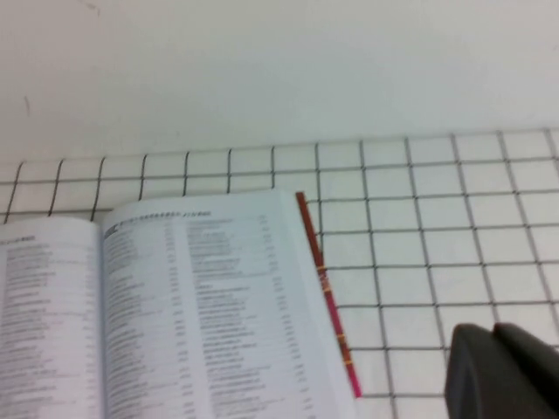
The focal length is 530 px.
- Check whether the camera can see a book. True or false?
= true
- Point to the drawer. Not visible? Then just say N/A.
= N/A
